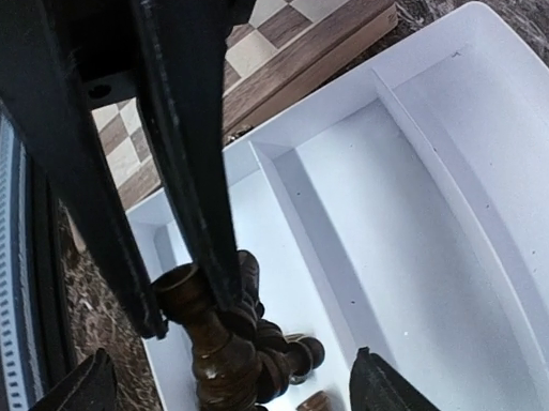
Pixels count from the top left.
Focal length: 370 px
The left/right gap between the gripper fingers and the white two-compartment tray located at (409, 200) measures 95 millimeters to the right.
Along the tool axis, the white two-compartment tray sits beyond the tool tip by 101 millimeters.
